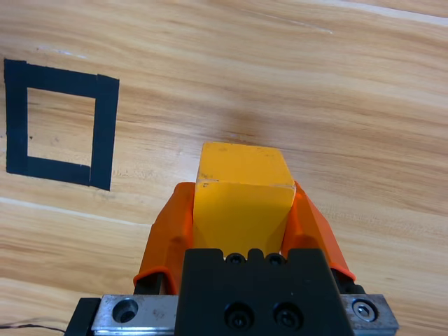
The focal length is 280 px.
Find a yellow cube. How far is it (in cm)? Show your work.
Pixel: (245, 192)
Edge pixels: (194, 196), (291, 205)
Span in the image = √((291 − 194)² + (205 − 196)²) = 97 px
Physical span ≈ 4.3 cm
Depth = focal length × physical span / span in the image = 280 × 4.3 / 97 = 12.4 cm
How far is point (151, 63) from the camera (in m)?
0.229
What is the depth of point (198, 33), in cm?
22.1
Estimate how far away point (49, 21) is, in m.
0.225
